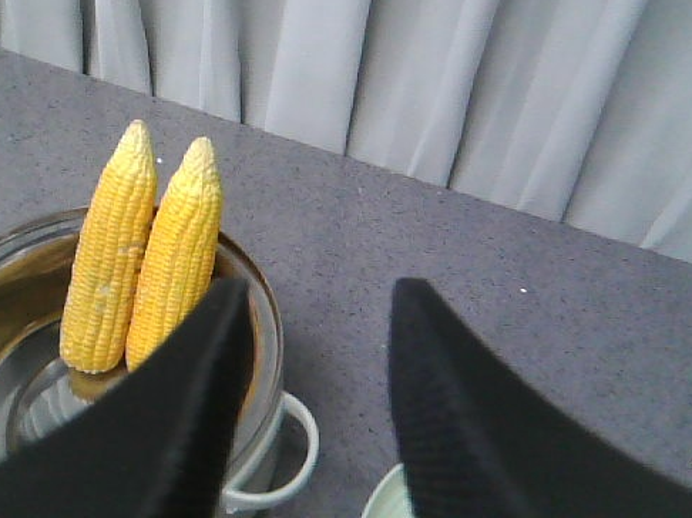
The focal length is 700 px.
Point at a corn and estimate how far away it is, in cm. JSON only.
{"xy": [116, 225], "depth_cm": 48.1}
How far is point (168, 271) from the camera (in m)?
0.48
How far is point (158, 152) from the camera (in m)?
0.77
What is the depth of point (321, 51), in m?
0.72
